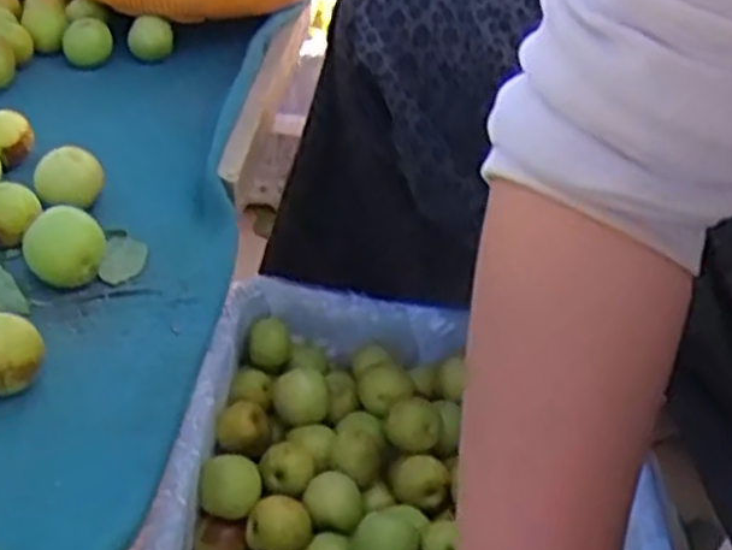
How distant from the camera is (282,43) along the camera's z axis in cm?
71.4

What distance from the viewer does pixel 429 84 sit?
56.3 centimetres

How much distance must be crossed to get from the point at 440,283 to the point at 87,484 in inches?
12.92

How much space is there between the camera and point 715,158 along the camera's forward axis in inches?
12.58

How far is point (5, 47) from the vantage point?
65.1 centimetres

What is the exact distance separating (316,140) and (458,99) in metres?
0.167

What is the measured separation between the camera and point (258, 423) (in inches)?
24.12

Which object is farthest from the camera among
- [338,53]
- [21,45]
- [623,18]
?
[21,45]

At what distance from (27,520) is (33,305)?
0.133 meters

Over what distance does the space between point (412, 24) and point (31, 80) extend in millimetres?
285

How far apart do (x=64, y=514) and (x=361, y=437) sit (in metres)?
0.284

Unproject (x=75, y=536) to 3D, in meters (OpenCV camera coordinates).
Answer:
(-0.107, 0.096, 0.343)

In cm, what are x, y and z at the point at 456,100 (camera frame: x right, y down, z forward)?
(5.4, -10.3, 55.5)

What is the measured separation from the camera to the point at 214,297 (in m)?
0.476

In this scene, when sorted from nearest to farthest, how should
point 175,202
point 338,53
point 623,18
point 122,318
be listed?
point 623,18, point 122,318, point 175,202, point 338,53

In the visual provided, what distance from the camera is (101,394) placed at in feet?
1.353

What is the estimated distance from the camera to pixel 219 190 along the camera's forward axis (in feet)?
1.795

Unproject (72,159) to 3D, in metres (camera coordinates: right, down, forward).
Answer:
(-0.166, -0.065, 0.517)

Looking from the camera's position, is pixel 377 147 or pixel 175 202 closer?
pixel 175 202

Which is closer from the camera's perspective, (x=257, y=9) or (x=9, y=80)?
(x=9, y=80)

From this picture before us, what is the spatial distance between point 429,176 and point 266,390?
18.5 centimetres

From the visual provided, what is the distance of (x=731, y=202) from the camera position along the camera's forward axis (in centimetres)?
33.9
